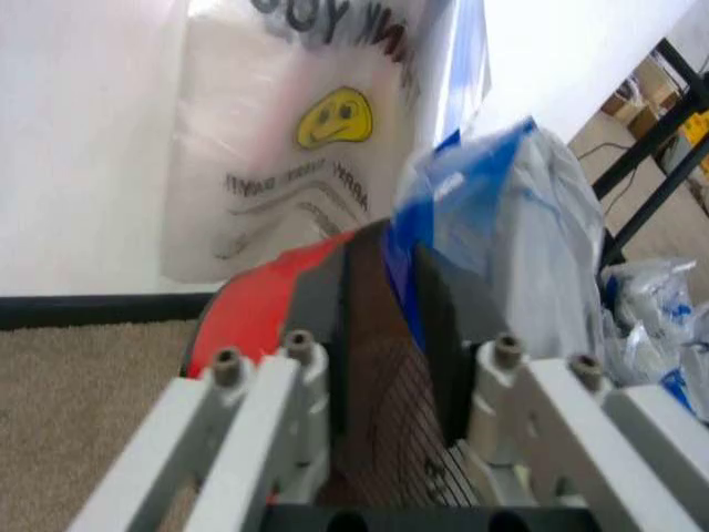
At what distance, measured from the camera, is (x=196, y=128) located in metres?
0.33

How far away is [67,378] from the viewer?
18.89 inches

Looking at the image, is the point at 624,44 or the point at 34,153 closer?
the point at 34,153

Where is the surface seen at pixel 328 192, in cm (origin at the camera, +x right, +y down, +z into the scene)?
(-3.0, -7.7, 47.3)

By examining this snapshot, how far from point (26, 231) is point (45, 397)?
0.577ft

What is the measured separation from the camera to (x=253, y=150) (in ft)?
1.15

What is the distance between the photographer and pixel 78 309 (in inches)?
19.26

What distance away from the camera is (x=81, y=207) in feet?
1.28

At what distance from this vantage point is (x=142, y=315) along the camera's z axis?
0.55 metres

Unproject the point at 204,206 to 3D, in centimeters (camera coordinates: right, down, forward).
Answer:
(-15.1, -4.9, 36.7)

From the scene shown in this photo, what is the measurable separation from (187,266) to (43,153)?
150mm

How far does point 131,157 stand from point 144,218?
7.4 centimetres

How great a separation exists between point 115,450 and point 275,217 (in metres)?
0.32

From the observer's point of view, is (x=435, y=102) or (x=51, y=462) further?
(x=51, y=462)

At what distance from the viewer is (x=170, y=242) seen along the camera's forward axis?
0.39 metres

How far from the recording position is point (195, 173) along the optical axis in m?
0.35
